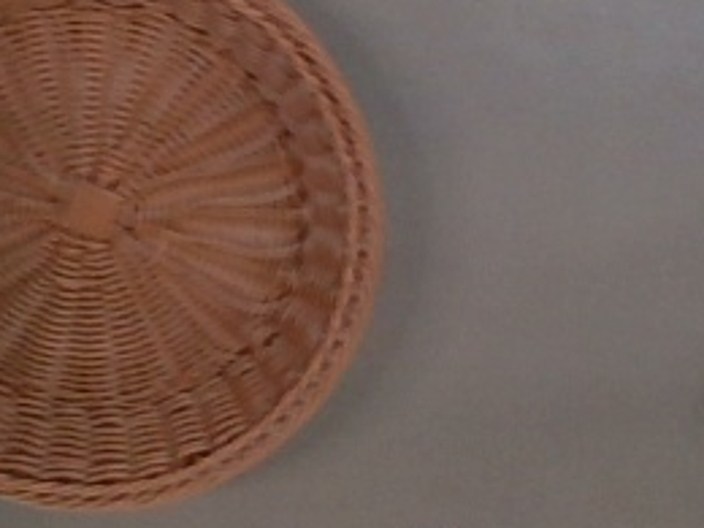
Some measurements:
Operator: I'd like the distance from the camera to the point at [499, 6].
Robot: 553 mm or so.
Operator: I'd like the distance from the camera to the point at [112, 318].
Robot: 562 mm or so.
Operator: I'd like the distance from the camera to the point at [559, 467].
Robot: 616 mm or so.
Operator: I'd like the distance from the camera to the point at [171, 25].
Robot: 525 mm or so.
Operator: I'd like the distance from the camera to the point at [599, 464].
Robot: 618 mm or so.
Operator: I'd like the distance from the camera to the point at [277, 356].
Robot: 559 mm or so.
